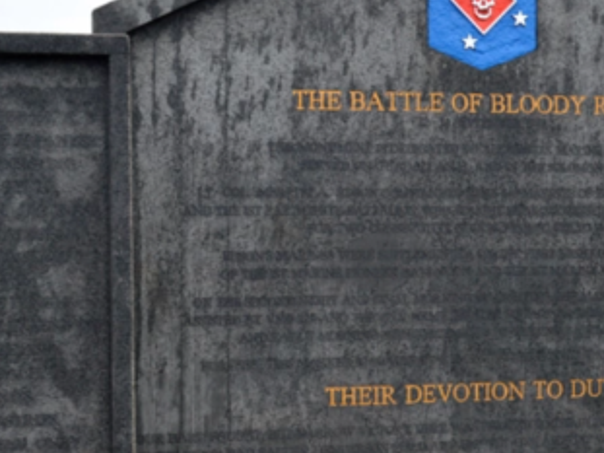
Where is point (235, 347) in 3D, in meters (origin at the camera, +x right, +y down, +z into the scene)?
(-0.22, 0.41, 3.83)

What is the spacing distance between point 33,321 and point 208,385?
60 cm

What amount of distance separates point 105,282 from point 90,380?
315mm

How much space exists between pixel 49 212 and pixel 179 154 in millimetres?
458

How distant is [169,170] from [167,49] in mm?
396

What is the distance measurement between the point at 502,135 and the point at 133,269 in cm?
136

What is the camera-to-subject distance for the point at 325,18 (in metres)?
3.89

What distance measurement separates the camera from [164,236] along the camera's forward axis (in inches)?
149

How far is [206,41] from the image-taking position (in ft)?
12.6

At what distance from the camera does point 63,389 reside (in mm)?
3675

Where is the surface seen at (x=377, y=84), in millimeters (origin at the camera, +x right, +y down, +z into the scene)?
(263, -489, 3911)

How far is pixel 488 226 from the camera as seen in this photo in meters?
3.95

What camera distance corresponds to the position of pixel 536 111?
3.98 meters

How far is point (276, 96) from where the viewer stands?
3.86m

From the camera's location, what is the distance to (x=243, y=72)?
384 cm

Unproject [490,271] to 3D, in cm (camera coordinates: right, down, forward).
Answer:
(67, 16, 395)

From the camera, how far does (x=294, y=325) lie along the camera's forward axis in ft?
12.6

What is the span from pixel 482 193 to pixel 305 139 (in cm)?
65
